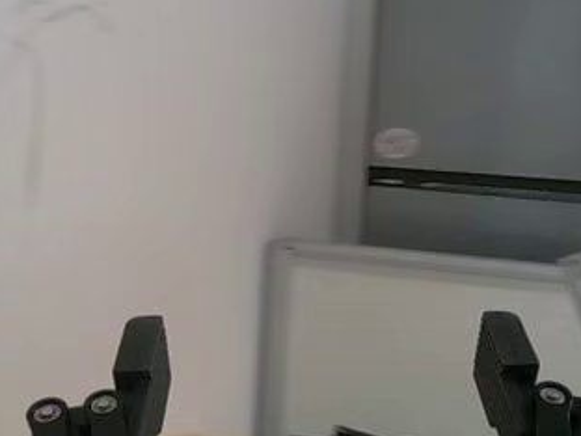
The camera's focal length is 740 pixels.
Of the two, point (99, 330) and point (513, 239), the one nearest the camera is point (99, 330).
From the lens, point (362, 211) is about 1.31 m away.
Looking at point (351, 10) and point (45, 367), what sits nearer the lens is point (45, 367).
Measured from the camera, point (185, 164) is 0.83 m away.
